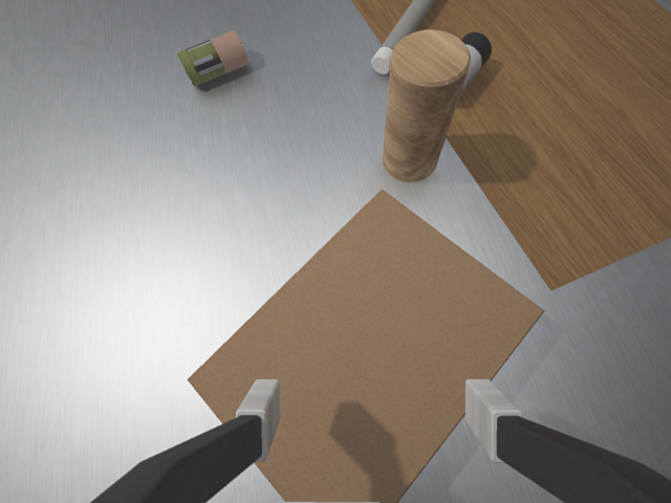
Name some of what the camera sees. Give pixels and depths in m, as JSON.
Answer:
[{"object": "box", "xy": [369, 355], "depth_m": 0.178}, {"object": "cylinder", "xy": [421, 101], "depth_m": 0.181}, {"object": "marker", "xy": [401, 30], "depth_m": 0.284}, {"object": "battery", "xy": [213, 58], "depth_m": 0.281}]

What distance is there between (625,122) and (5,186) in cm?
46.6

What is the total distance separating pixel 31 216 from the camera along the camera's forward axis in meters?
0.261

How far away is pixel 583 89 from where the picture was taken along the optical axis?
0.270 meters

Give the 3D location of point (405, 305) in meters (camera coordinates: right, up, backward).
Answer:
(0.037, -0.028, -0.186)

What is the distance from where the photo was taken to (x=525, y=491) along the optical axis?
0.585ft

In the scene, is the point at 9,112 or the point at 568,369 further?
the point at 9,112

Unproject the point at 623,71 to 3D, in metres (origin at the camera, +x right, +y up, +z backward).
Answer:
(0.223, 0.139, -0.274)

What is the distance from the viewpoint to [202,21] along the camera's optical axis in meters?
0.330

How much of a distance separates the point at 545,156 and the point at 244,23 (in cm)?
28.2

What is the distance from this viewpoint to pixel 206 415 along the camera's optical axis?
0.202 m

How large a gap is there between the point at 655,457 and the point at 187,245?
11.53 inches

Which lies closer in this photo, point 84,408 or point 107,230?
point 84,408

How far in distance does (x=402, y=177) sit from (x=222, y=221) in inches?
5.07

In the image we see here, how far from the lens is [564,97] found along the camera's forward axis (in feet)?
0.881

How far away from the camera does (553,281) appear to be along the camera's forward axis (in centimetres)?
21.7

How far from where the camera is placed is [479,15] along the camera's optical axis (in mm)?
308
